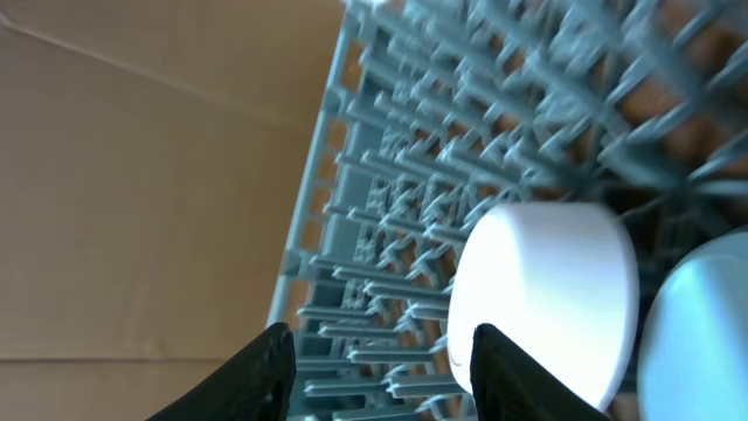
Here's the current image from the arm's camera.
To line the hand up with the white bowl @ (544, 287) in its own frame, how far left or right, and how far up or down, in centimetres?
right: 7.0 cm and down: 2.5 cm

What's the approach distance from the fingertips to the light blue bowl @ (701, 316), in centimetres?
about 2.9 cm

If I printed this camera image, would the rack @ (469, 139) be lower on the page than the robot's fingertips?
nope

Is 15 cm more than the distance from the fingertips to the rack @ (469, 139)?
nope

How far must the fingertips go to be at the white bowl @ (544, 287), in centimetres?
about 9.3 cm

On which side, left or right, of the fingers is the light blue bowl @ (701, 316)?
right

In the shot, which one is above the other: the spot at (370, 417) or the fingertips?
the fingertips

